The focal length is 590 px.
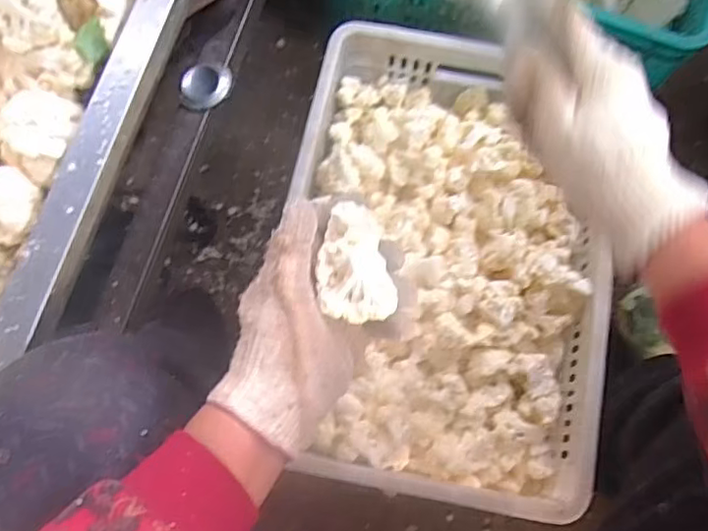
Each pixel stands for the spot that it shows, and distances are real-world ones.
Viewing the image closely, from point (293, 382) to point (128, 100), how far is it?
0.933ft

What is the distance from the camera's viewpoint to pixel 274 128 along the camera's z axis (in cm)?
97.0

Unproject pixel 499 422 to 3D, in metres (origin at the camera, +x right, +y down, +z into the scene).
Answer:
(0.156, 0.169, 0.637)

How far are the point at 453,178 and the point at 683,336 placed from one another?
1.364 ft

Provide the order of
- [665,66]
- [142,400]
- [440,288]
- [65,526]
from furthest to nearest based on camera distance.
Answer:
[665,66] > [440,288] > [142,400] > [65,526]

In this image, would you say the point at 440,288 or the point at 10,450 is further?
the point at 440,288

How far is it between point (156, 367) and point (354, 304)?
15.0 centimetres

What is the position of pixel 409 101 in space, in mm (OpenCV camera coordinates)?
(73, -214, 773)

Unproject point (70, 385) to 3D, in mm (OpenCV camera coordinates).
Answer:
(-171, 73, 356)

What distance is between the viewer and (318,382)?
0.36m

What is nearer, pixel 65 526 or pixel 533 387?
pixel 65 526

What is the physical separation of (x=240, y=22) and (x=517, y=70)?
0.51 meters

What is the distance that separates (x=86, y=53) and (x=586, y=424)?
0.58m

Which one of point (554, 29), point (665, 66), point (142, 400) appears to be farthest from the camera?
point (665, 66)

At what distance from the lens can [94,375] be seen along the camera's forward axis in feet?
1.21

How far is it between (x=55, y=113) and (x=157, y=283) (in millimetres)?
402

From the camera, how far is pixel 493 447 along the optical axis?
2.045 ft

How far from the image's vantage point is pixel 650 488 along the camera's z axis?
1.382ft

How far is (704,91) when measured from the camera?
1029mm

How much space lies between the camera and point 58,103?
500mm

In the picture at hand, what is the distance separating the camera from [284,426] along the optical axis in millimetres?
348

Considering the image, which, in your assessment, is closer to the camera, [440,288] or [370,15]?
[440,288]

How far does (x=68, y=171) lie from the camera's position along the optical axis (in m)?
0.46
